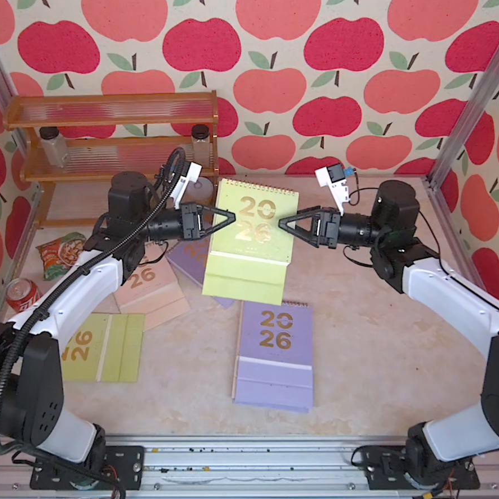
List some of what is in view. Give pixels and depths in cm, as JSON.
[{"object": "aluminium frame rail front", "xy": [296, 490], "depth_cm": 74.4}]
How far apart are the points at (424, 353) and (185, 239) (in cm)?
60.1
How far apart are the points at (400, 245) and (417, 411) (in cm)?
37.8
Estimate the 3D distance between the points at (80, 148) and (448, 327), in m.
1.052
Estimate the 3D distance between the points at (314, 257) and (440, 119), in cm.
51.7
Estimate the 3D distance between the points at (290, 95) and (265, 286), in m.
0.559
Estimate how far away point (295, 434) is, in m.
0.797
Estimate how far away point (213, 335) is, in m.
0.924
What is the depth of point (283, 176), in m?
1.261
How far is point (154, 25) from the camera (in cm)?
93.4
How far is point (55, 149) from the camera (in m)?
0.995
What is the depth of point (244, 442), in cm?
80.1
